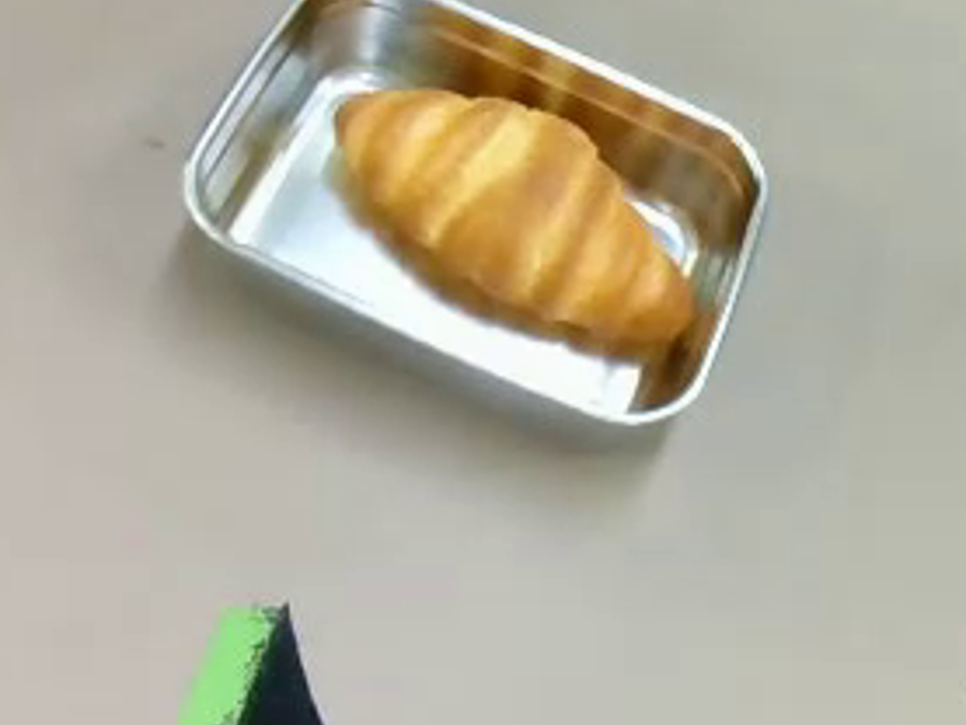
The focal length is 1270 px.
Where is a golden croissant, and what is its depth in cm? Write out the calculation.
Position in the image: (489, 186)
Edge pixels: (342, 154), (669, 263)
Size in the image = √((669 - 342)² + (263 - 154)²) = 345 px
Actual size ≈ 12.6 cm
Depth = focal length × actual size / size in the image = 1270 × 12.6 / 345 = 46.4 cm
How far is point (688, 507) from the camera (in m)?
0.446
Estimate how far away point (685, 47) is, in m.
0.544
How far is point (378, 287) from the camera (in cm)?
45.3
